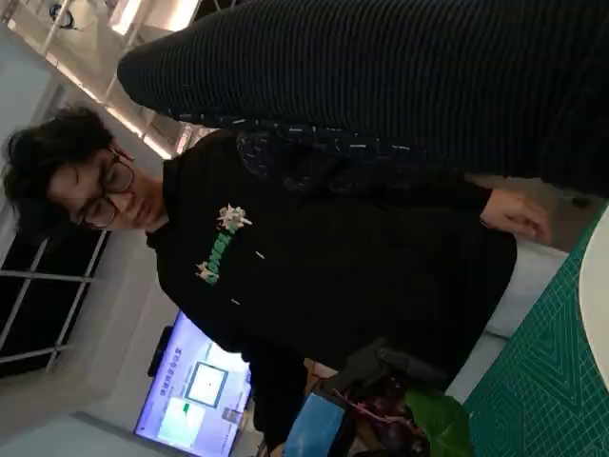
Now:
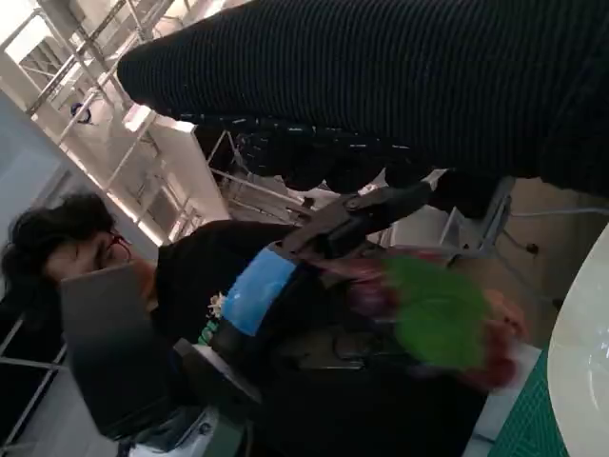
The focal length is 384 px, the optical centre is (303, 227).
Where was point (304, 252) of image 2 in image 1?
moved
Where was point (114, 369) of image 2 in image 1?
moved
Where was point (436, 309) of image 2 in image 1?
moved
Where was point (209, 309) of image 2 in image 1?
[219, 222]
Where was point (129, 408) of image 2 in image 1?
moved
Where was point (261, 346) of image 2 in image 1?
moved
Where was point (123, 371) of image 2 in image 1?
moved
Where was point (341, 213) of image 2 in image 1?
hidden
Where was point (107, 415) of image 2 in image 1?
moved
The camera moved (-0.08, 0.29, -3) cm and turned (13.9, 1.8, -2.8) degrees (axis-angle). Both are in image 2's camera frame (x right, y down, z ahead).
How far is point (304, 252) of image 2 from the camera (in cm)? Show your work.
Match in image 1: it moved, so can't triangulate
Depth by eye ~ 23.2 cm
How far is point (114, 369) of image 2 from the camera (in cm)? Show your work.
Match in image 1: it moved, so can't triangulate
Depth by eye ~ 16.2 cm
